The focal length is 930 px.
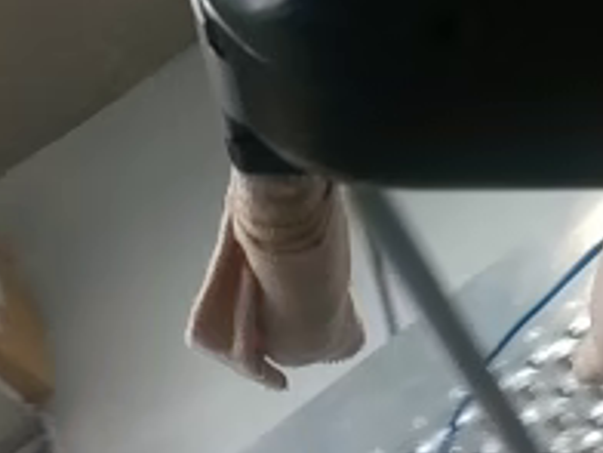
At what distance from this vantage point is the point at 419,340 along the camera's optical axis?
0.40 meters

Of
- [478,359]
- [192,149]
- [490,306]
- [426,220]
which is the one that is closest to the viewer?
[478,359]

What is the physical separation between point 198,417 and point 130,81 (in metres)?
1.26

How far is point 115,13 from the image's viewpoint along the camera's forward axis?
243.9 cm

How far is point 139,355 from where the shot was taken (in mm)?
1666

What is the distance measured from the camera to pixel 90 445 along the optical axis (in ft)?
5.11

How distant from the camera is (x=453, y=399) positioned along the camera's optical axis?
364 millimetres

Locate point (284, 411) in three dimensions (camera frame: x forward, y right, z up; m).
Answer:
(1.406, -0.026, -0.277)

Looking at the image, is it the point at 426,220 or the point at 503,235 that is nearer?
the point at 503,235

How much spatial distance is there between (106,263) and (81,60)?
0.72 m

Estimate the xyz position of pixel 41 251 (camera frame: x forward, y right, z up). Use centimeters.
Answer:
(210.3, -55.2, -5.5)

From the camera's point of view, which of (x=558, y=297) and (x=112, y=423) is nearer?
(x=558, y=297)

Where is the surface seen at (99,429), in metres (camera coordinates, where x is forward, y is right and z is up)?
(1.576, -0.328, -0.334)

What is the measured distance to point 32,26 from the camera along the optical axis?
93.33 inches

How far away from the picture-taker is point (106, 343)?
1739mm

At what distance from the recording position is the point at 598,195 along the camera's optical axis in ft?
1.34

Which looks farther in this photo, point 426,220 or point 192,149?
point 192,149

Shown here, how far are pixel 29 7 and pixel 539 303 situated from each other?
2170 millimetres

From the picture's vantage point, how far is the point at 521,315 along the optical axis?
37.9 centimetres

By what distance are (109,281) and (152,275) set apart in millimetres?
104

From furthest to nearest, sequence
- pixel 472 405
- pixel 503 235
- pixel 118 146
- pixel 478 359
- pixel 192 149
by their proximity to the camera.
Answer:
pixel 118 146
pixel 192 149
pixel 503 235
pixel 472 405
pixel 478 359

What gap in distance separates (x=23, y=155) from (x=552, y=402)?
2292mm

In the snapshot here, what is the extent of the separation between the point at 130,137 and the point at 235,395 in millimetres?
999
